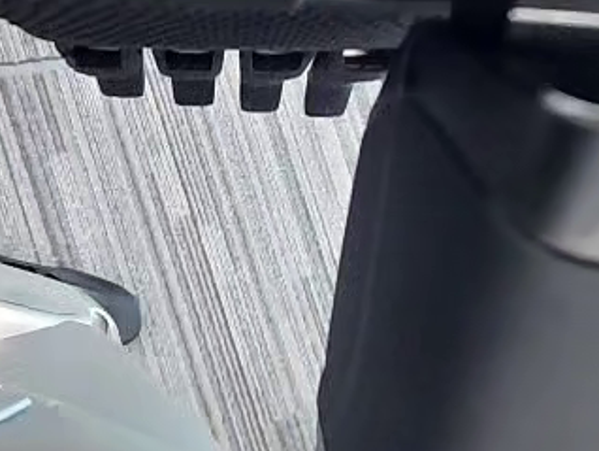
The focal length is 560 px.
How far does the surface at (330, 225) sit from the surface at (55, 119)? [centimetres] Round it. Write numbers in words.

thirty-eight centimetres

Between the surface at (324, 193) and the surface at (29, 197), what's closest to the camera?

the surface at (29, 197)

Report the point-to-point distance between the surface at (471, 400) and the surface at (242, 389). [centimetres] Round it. Write numbers in words.

sixty-five centimetres

Estimate the extra distance from the camera to the surface at (242, 389) compared with the surface at (471, 400). [centimetres] Round it. Write numbers in words.

sixty-two centimetres

The surface at (475, 321) is it farther from camera than the surface at (55, 119)? Write 1 for yes and 0 for no.

0

Work out how far the surface at (29, 197) is from the surface at (324, 193). [centimetres] Round it. Write numbers in words.

thirty-eight centimetres

Give me the range from the camera to the surface at (330, 225). [centimetres] Round it. Write numbers in words.

seventy-seven centimetres

